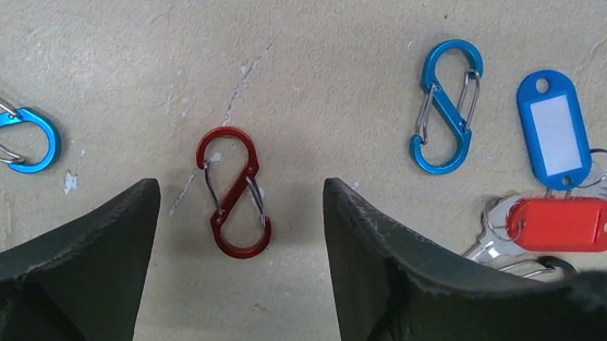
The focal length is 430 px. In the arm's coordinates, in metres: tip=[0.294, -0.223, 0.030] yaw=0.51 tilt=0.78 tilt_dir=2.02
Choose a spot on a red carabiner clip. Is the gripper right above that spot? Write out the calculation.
Red carabiner clip: at (244, 181)
Where the gripper would land: (239, 180)
Gap right in the picture ~ 0.001 m
Gap up in the picture ~ 0.000 m
Picture right, in the arm's axes = (cos(yaw), sin(yaw)) = (cos(0.51), sin(0.51)) = (0.873, 0.488)
Picture up, in the arm's axes = (-sin(yaw), cos(yaw)) = (-0.488, 0.873)
Move = gap right * picture right + gap up * picture up = 0.001 * (0.873, 0.488) + 0.000 * (-0.488, 0.873) = (0.001, 0.000) m
New position = tip + move = (0.294, -0.223) + (0.001, 0.000) = (0.295, -0.223) m
Length of the move = sqrt(0.001**2 + 0.000**2) = 0.001 m
Lined up (within 0.02 m)? 0.001 < 0.02, so yes
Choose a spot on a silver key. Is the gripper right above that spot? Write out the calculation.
Silver key: at (494, 244)
Where the gripper would land: (239, 180)
Gap right in the picture ~ 0.103 m
Gap up in the picture ~ -0.028 m
Picture right, in the arm's axes = (cos(yaw), sin(yaw)) = (cos(0.51), sin(0.51)) = (0.873, 0.488)
Picture up, in the arm's axes = (-sin(yaw), cos(yaw)) = (-0.488, 0.873)
Move = gap right * picture right + gap up * picture up = 0.103 * (0.873, 0.488) + (-0.028) * (-0.488, 0.873) = (0.104, 0.026) m
New position = tip + move = (0.294, -0.223) + (0.104, 0.026) = (0.398, -0.197) m
Length of the move = sqrt(0.104**2 + 0.026**2) = 0.107 m
Lined up (within 0.02 m)? 0.107 >= 0.02, so no
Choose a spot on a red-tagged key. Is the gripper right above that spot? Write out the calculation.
Red-tagged key: at (543, 224)
Where the gripper would land: (239, 180)
Gap right in the picture ~ 0.120 m
Gap up in the picture ~ -0.019 m
Picture right, in the arm's axes = (cos(yaw), sin(yaw)) = (cos(0.51), sin(0.51)) = (0.873, 0.488)
Picture up, in the arm's axes = (-sin(yaw), cos(yaw)) = (-0.488, 0.873)
Move = gap right * picture right + gap up * picture up = 0.120 * (0.873, 0.488) + (-0.019) * (-0.488, 0.873) = (0.114, 0.042) m
New position = tip + move = (0.294, -0.223) + (0.114, 0.042) = (0.408, -0.181) m
Length of the move = sqrt(0.114**2 + 0.042**2) = 0.121 m
Lined up (within 0.02 m)? 0.121 >= 0.02, so no
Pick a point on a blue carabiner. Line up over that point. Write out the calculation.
Blue carabiner: at (436, 96)
Where the gripper would land: (239, 180)
Gap right in the picture ~ 0.074 m
Gap up in the picture ~ 0.032 m
Picture right, in the arm's axes = (cos(yaw), sin(yaw)) = (cos(0.51), sin(0.51)) = (0.873, 0.488)
Picture up, in the arm's axes = (-sin(yaw), cos(yaw)) = (-0.488, 0.873)
Move = gap right * picture right + gap up * picture up = 0.074 * (0.873, 0.488) + 0.032 * (-0.488, 0.873) = (0.049, 0.064) m
New position = tip + move = (0.294, -0.223) + (0.049, 0.064) = (0.343, -0.159) m
Length of the move = sqrt(0.049**2 + 0.064**2) = 0.081 m
Already lined up (within 0.02 m)? 0.081 >= 0.02, so no
